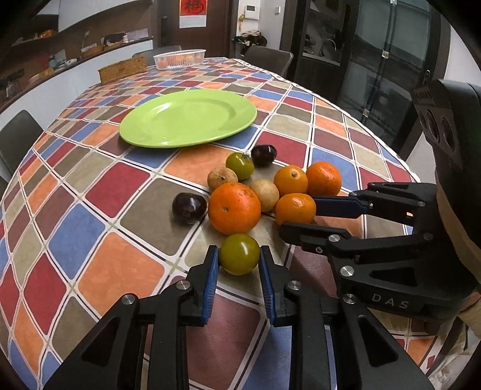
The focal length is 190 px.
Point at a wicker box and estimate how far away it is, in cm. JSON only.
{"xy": [134, 65], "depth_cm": 60.5}
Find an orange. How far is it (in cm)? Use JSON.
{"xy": [234, 206], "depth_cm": 12.6}
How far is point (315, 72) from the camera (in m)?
1.652
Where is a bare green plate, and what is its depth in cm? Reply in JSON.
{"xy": [191, 117], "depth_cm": 26.8}
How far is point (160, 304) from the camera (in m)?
0.064
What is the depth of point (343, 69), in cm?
94.9
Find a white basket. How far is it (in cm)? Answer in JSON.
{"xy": [173, 60], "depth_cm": 60.8}
